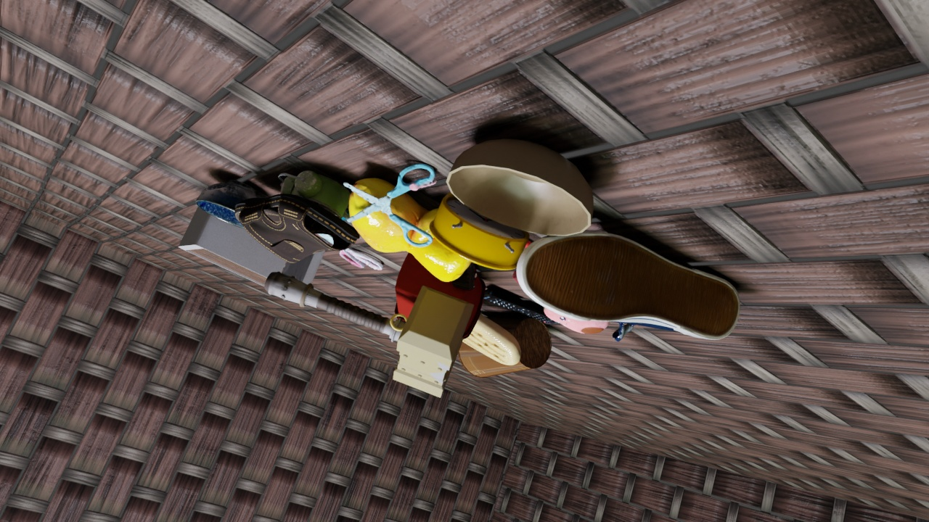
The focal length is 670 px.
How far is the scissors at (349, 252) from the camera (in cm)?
127.6
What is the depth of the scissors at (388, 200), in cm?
82.5
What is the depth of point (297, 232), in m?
0.940
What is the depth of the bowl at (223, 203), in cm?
112.4
